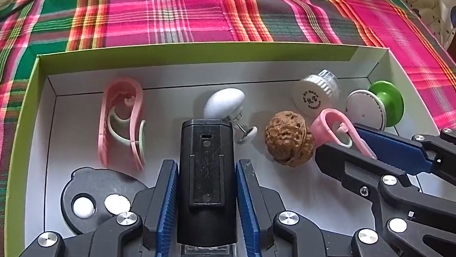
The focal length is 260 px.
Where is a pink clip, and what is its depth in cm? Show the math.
Position in the image: (125, 88)
Edges: (99, 123), (144, 123)
Size in the image = 144 - 99 = 45 px
Physical size ≈ 2.2 cm
Depth = focal length × physical size / size in the image = 260 × 2.2 / 45 = 12.7 cm
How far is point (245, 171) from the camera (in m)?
0.108
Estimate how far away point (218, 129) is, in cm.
12.5
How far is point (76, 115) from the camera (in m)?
0.141
